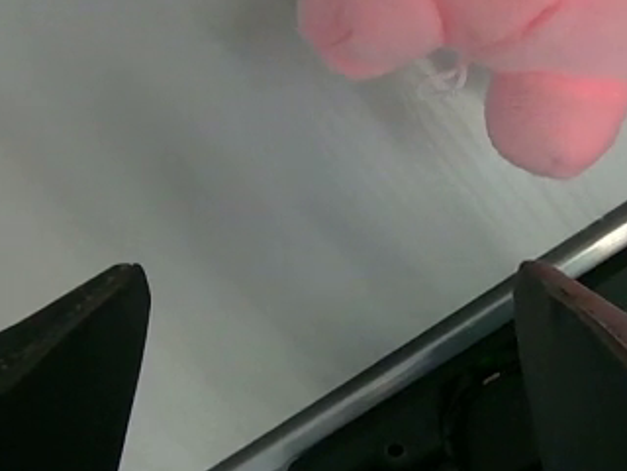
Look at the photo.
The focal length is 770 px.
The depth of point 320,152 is 0.27m.
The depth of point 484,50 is 0.18m.
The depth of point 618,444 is 0.10m.
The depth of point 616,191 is 0.27m.
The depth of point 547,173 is 0.20m.
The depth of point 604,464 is 0.10m.
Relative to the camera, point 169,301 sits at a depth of 0.29m.
